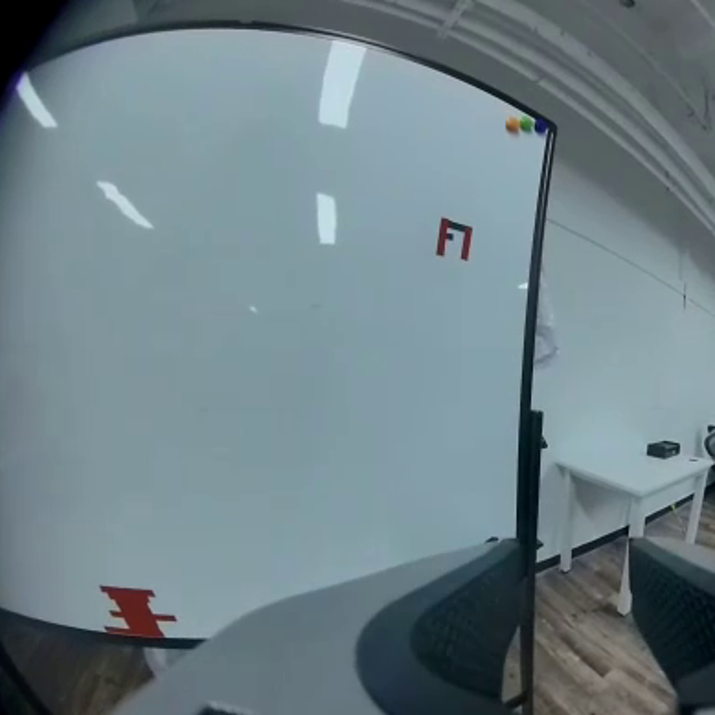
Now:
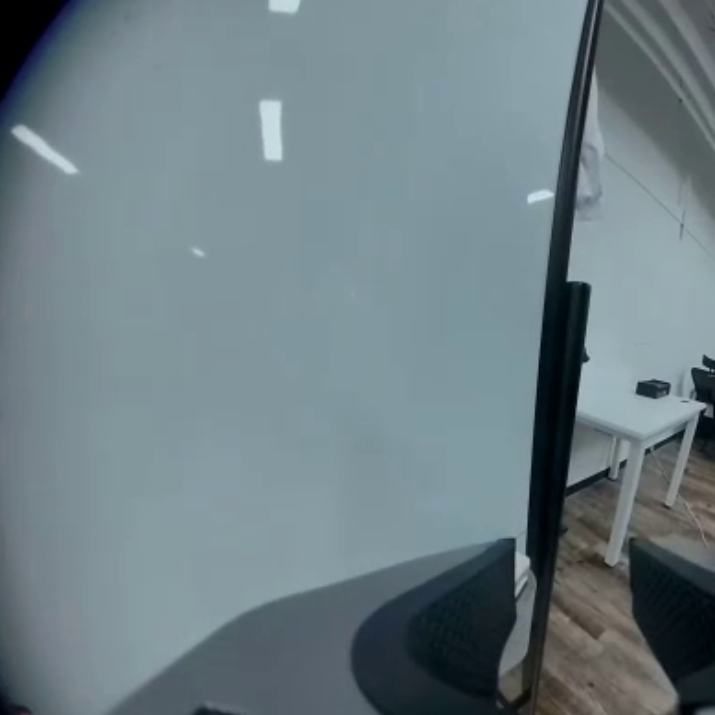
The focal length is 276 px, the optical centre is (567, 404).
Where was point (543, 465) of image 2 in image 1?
[523, 501]
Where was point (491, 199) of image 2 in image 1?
[490, 384]
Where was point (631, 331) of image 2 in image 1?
[641, 398]
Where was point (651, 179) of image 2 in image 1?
[650, 261]
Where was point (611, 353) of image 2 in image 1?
[623, 421]
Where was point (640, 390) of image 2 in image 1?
[650, 452]
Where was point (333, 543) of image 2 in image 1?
[423, 525]
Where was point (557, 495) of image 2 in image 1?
[533, 519]
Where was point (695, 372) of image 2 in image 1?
[711, 429]
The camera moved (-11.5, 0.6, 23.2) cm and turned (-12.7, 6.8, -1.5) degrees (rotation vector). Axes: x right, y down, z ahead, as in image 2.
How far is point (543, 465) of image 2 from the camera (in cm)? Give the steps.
Match in image 1: (523, 501)
Lens distortion: small
With the camera's turn undone = (523, 501) rotated by (12.7, -6.8, 1.5) degrees = (490, 436)
Parallax in x = 490 − 543 = -53 px
Pixels from centre = 490 − 567 = -77 px
Depth = (focal length × move right − pixels from centre × move ahead) / parallax = (276 × (-11.5) − (-77) × 23.2) / (-53) = (-3174 − (-1786.4)) / (-53) = -1387.6 / (-53) = 26.2 cm
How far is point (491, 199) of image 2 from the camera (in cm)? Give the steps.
Match in image 1: (490, 384)
Lens distortion: too large to triangulate
Estimated depth ≈ 14.7 cm
